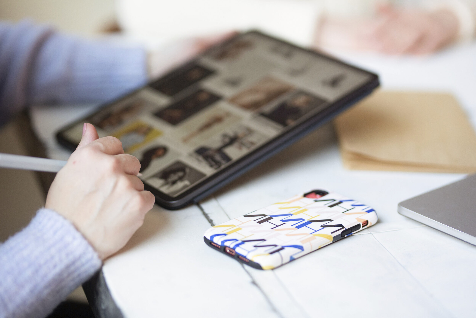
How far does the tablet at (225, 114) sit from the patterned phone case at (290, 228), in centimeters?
15.0
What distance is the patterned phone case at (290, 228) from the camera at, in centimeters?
42.6
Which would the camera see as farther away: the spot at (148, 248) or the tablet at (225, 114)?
tablet at (225, 114)
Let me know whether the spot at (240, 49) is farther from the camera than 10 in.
Yes
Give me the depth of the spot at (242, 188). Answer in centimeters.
50.2
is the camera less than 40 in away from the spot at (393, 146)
Yes
